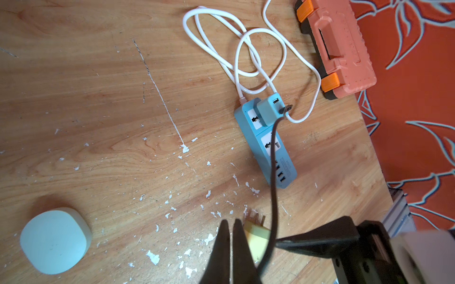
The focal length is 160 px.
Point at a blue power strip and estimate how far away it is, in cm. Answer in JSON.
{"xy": [256, 131], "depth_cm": 27.8}
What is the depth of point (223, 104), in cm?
29.4
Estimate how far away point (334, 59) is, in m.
0.38
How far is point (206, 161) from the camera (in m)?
0.26
